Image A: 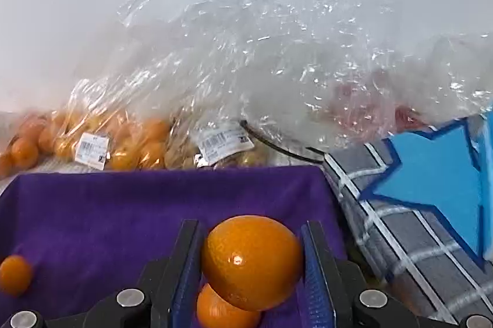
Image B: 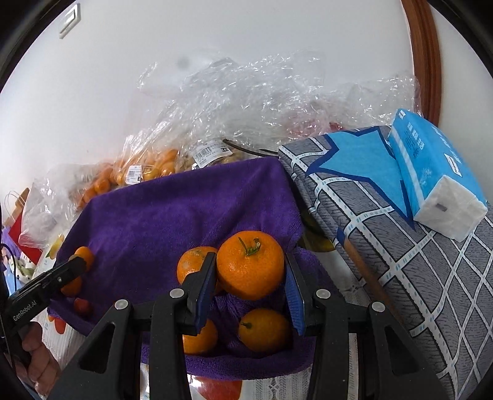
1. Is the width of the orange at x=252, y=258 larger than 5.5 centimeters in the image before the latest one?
Nope
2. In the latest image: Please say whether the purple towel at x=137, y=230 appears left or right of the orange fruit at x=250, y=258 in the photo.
left
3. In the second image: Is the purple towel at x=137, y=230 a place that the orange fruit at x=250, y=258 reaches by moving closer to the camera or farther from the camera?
farther
